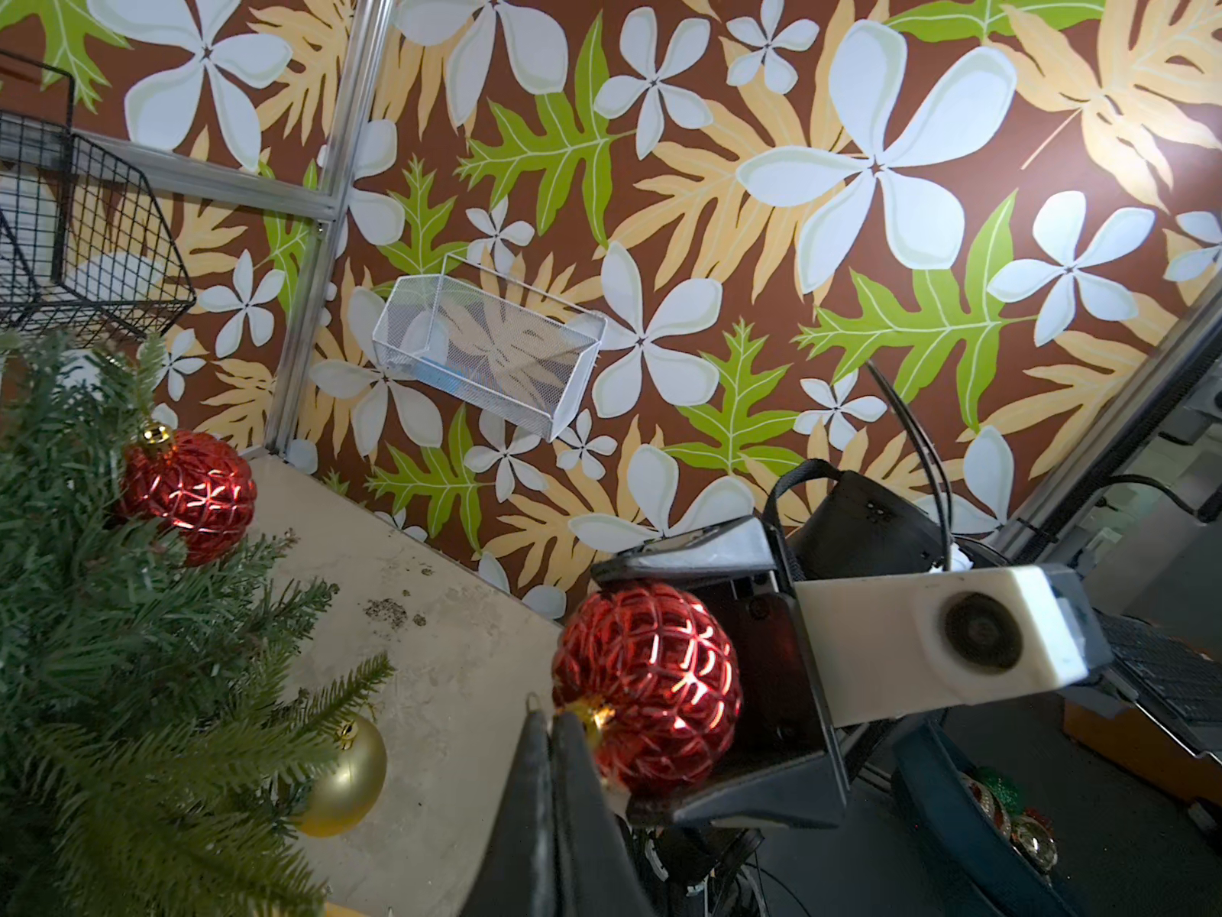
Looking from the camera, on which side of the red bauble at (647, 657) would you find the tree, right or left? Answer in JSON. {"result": "left"}
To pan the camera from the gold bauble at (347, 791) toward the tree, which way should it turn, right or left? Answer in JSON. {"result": "left"}
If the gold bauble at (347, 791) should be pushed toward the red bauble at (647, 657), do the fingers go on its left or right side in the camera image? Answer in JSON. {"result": "left"}
